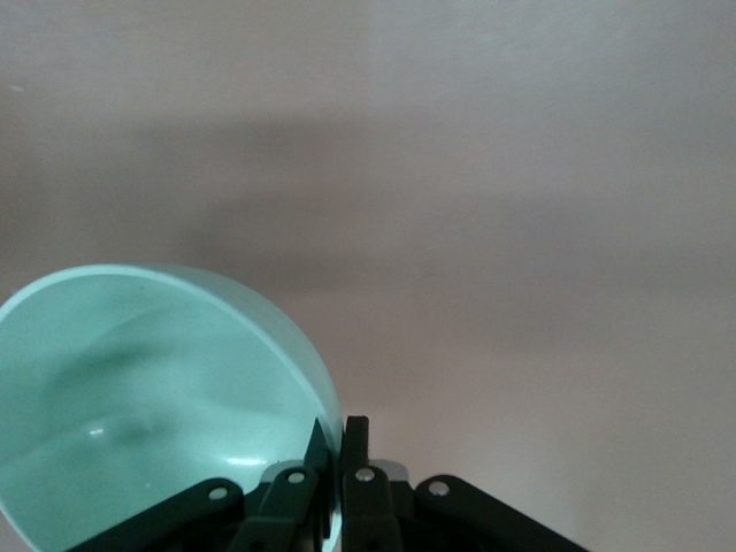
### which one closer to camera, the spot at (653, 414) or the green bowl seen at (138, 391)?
the green bowl seen at (138, 391)

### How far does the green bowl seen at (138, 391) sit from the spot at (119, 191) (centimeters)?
~21.6 cm

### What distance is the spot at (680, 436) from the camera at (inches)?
~16.1 in

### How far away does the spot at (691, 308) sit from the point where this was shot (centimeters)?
~35.9 cm

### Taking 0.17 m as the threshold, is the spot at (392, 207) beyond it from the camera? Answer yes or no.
yes

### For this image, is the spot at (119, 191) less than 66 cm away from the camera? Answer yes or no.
yes

